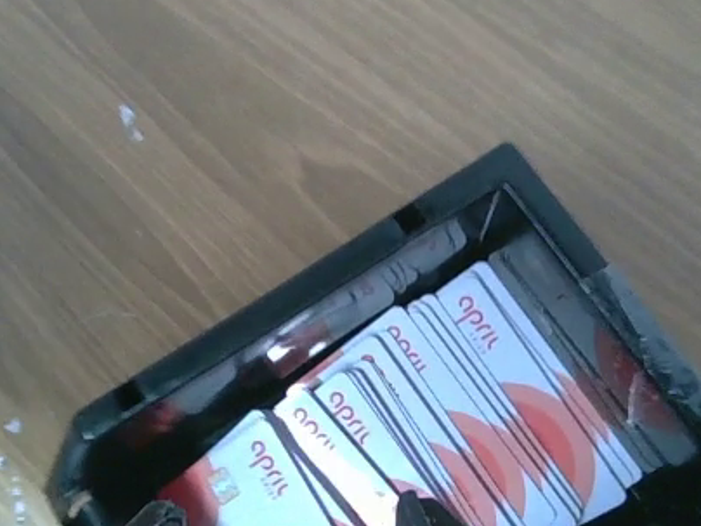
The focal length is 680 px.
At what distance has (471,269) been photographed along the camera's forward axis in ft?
0.78

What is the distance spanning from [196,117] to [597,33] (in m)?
0.17

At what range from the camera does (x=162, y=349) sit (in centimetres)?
25.9

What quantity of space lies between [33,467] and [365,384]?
135mm

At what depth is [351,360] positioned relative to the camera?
0.762 ft

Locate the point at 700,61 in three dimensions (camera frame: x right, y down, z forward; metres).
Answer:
(0.134, -0.077, 0.277)

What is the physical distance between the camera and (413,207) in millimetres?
185

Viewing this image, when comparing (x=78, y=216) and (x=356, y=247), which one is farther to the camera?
(x=78, y=216)

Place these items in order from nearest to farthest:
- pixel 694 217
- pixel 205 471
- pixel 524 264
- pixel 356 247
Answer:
pixel 356 247 < pixel 524 264 < pixel 205 471 < pixel 694 217

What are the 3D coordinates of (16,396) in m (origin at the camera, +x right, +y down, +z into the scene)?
(-0.134, 0.053, 0.258)

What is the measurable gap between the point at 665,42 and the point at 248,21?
169 millimetres

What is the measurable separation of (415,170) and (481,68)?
0.05 meters

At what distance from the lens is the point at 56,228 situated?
0.28m

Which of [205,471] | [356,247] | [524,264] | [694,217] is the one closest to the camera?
[356,247]

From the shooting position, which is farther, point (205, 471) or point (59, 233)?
point (59, 233)

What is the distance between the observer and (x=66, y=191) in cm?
28.2

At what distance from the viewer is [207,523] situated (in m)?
0.23

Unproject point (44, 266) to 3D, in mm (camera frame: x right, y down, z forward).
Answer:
(-127, 1, 273)

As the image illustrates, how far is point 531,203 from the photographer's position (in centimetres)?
18.3

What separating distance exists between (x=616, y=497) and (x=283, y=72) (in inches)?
8.01

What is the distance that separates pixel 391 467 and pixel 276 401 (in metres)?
0.04

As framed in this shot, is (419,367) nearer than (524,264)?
No

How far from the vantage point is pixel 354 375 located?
0.750 ft
